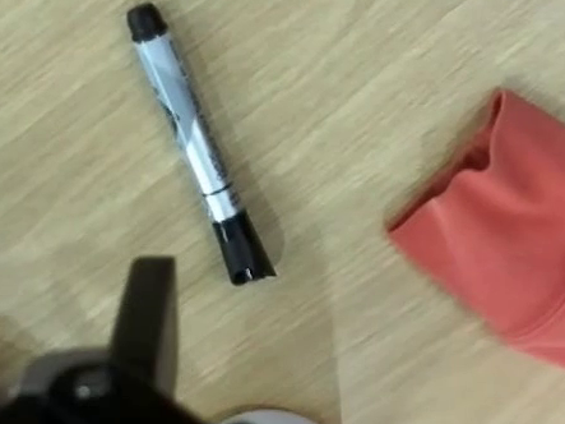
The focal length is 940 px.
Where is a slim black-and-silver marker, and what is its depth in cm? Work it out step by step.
Position in the image: (190, 130)
Edges: (136, 5), (255, 281)
Span in the image = √((255 − 136)² + (281 − 5)²) = 301 px
Physical span ≈ 13.3 cm
Distance from the camera = focal length × physical span ÷ span in the image = 940 × 13.3 ÷ 301 = 41.5 cm
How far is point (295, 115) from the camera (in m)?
0.41
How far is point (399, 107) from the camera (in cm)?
41.6
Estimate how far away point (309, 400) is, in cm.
46.3
